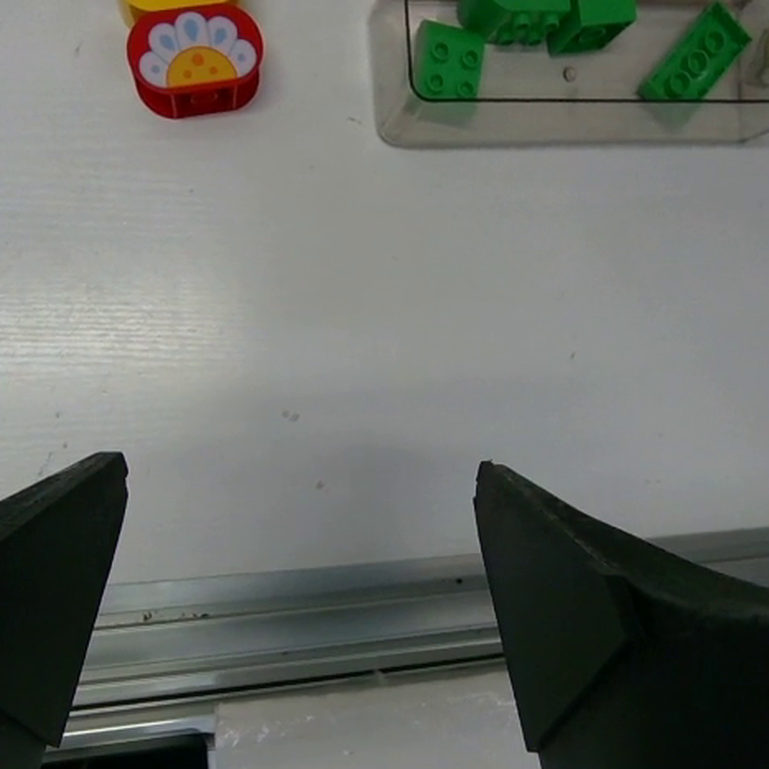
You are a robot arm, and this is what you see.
the red lego located at (196, 56) side relative to gripper (left/right): Left
left/right shift for the green brick located at (508, 23): Right by 3.9 inches
fingertips to the green lego located at (715, 40): 15.0 inches
camera range to the green brick located at (508, 23): 12.9 inches
